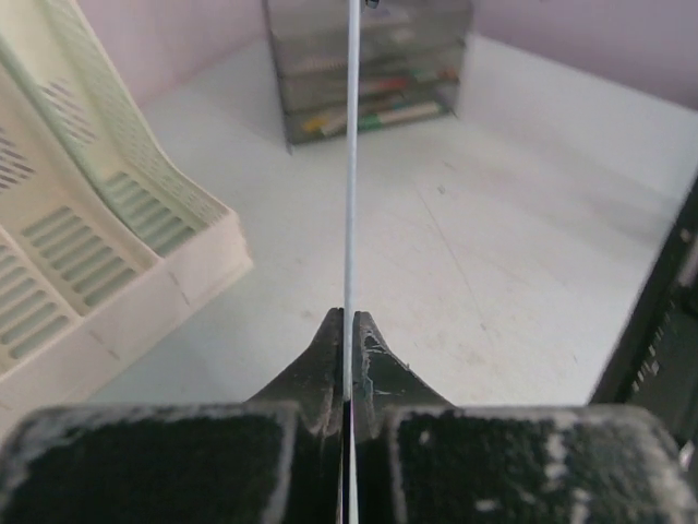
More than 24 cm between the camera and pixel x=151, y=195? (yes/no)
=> yes
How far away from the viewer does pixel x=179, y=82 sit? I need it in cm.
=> 74.1 cm
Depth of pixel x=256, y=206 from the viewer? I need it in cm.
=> 57.8 cm
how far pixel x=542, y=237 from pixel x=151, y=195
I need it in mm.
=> 477 mm
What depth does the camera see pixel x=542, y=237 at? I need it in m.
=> 0.540 m
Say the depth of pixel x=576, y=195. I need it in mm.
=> 579 mm
